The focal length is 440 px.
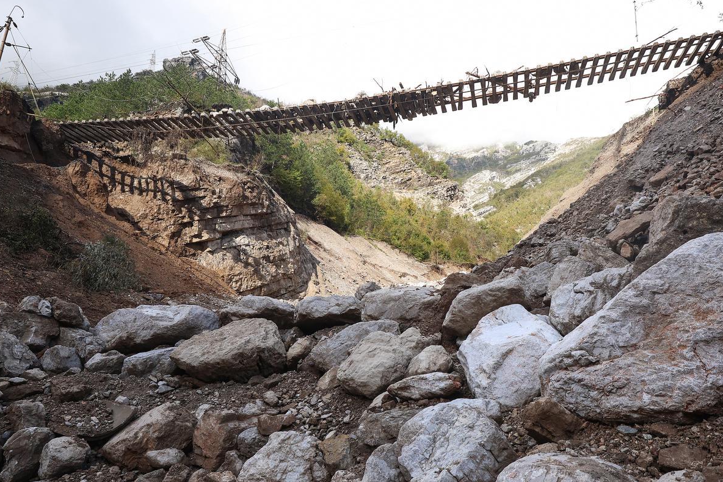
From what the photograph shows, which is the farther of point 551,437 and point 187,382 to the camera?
point 187,382

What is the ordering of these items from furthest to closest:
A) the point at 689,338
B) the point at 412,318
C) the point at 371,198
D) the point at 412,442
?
1. the point at 371,198
2. the point at 412,318
3. the point at 412,442
4. the point at 689,338

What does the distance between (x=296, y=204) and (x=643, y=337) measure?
55.3 ft

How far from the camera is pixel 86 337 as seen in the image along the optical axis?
601 centimetres

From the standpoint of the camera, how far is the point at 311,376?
5.13m

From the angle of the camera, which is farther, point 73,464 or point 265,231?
point 265,231

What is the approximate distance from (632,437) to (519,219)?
3326 centimetres

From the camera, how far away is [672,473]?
6.43 feet

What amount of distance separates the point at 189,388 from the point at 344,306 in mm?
2186

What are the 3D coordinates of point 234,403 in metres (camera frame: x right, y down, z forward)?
(-1.38, 1.81, 4.86)

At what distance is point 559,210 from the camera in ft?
37.6

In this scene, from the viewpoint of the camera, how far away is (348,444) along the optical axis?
3720 mm

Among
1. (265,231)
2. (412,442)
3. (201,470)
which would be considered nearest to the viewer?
(412,442)

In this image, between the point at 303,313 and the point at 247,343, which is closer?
the point at 247,343

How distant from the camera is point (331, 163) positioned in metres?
27.2

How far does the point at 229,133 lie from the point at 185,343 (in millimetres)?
8816

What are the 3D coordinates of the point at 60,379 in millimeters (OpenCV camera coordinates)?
(-3278, 1547, 5101)

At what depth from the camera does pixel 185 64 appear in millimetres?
23318

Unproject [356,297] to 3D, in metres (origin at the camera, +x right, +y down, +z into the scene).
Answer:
(-0.06, 0.96, 7.31)

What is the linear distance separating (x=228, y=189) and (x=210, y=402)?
9.08 metres

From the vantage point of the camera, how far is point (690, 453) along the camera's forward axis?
82.6 inches

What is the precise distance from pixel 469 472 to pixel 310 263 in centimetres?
1225

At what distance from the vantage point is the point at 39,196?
11082mm
